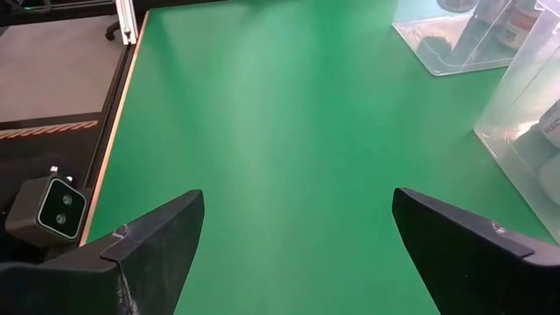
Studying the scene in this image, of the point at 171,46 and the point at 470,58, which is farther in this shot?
the point at 171,46

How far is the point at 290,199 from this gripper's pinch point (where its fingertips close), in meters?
0.17

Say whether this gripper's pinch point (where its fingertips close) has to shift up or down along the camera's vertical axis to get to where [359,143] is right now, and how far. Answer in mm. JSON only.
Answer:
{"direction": "up", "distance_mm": 33}

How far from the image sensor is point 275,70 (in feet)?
1.28

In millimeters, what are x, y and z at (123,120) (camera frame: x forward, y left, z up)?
(346, 187, 45)

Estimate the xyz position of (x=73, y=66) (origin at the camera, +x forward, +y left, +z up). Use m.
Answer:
(0.418, 0.302, 0.134)

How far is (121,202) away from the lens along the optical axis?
0.28 meters

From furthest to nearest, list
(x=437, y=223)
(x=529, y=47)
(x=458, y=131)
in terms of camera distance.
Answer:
(x=458, y=131) > (x=529, y=47) > (x=437, y=223)

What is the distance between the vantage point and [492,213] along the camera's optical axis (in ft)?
0.83

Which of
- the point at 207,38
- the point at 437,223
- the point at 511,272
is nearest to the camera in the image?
the point at 511,272

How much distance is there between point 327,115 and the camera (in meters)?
0.34

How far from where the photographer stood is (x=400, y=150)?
0.987 ft

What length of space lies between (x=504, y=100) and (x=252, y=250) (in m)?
0.27

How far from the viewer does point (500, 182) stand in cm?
27.2

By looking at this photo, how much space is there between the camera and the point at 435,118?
0.33m

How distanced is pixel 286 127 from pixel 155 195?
157 millimetres

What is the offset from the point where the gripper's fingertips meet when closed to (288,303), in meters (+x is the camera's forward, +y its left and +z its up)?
(0.109, 0.002, -0.094)

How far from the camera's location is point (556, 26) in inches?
7.82

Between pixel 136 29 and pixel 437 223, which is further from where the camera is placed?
pixel 136 29

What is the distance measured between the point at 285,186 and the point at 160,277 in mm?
210

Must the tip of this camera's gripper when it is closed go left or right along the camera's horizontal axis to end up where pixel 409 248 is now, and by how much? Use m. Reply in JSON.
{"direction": "right", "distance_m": 0.038}

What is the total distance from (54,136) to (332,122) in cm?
33.0

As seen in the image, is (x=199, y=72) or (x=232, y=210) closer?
(x=232, y=210)

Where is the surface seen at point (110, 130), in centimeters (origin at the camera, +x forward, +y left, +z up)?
(33.7, 19.8, 3.2)

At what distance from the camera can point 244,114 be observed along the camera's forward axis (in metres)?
0.34

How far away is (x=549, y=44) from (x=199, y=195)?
272 mm

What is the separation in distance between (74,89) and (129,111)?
104 millimetres
